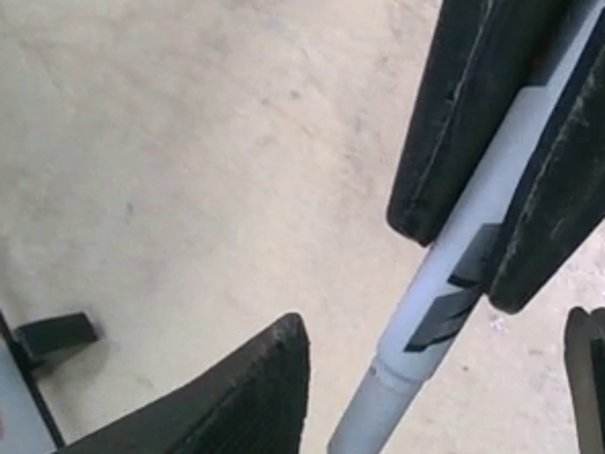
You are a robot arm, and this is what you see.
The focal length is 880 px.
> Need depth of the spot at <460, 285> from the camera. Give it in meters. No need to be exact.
0.12
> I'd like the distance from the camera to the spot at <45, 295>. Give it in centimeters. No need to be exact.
37
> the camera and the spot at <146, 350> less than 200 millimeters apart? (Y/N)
N
